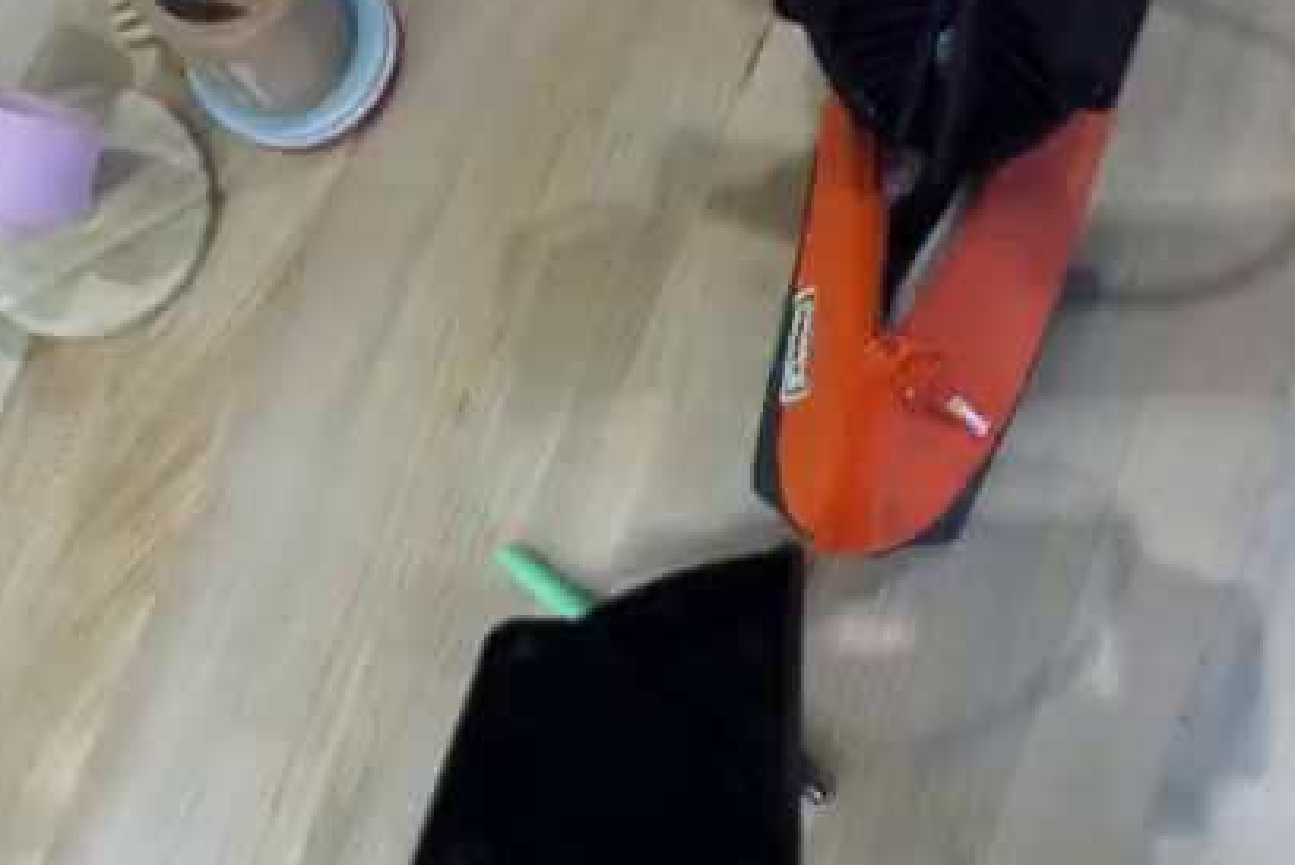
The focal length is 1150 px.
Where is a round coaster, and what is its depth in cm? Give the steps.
Location: (87, 280)
Edges: (26, 328), (175, 119)
Size in the image = √((175 − 26)² + (328 − 119)²) = 257 px
True size ≈ 9.8 cm
Depth = focal length × true size ÷ size in the image = 1150 × 9.8 ÷ 257 = 43.9 cm
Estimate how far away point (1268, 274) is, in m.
0.416
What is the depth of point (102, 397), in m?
0.445
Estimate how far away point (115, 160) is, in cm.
44.6
